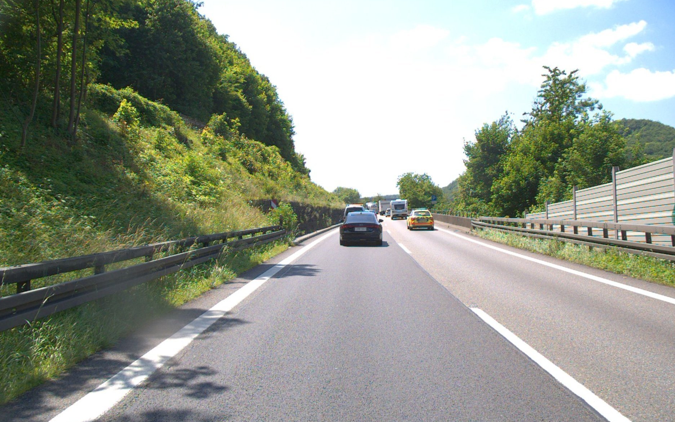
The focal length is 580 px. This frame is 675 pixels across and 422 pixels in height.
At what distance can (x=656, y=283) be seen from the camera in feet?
40.6

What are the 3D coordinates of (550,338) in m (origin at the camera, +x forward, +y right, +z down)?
(7.00, 2.57, 1.47)

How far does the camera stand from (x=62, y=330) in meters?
6.11

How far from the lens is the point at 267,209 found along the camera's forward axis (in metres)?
27.5

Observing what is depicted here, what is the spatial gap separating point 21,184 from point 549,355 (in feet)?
44.1

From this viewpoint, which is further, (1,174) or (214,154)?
(214,154)

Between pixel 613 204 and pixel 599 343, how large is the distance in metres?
14.9

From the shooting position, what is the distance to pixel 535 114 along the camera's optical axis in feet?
177

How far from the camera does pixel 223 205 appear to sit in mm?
20141

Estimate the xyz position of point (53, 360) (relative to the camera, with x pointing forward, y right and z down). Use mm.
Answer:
(5853, -2831, 1414)

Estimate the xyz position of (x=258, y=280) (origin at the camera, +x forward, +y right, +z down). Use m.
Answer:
(12.68, -1.72, 1.44)

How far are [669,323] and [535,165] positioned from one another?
36.9 m

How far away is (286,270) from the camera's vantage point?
15.0 meters

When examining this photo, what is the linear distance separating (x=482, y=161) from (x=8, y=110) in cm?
3760

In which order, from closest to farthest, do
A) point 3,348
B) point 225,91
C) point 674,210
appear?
1. point 3,348
2. point 674,210
3. point 225,91

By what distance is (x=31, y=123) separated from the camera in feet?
53.5

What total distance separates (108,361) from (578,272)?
12050mm

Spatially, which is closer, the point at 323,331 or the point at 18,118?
the point at 323,331

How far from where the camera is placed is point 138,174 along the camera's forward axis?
68.3ft

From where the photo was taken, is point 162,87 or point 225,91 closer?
point 162,87

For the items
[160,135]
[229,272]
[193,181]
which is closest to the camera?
[229,272]

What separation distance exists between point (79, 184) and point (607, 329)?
14.2 m

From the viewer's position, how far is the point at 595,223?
59.9ft
